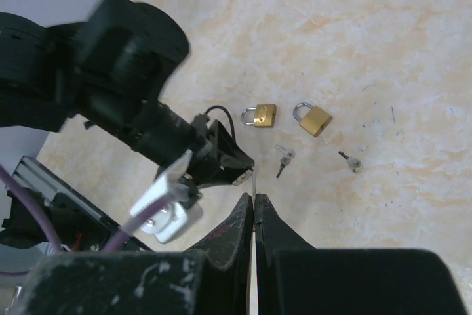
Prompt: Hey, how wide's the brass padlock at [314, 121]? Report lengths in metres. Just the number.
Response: 0.037

